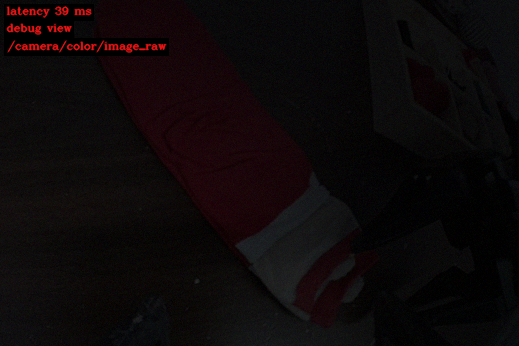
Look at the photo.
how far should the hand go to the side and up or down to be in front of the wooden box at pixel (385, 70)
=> Correction is 4.6 inches right and 1.9 inches up.
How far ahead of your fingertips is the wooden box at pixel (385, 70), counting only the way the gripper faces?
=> Approx. 9.4 inches.
